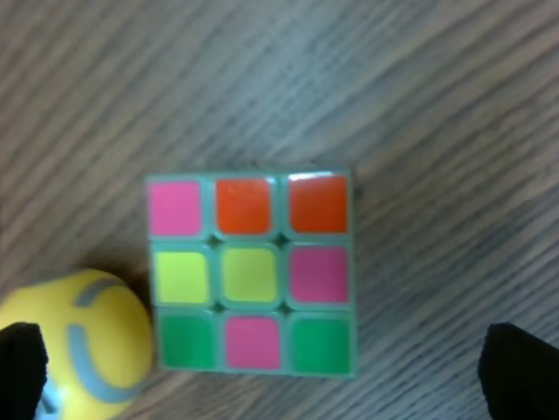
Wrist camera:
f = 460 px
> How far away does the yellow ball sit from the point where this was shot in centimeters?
About 15.1 cm.
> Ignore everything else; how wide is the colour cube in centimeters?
About 5.5 cm.
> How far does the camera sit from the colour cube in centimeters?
About 12.3 cm.
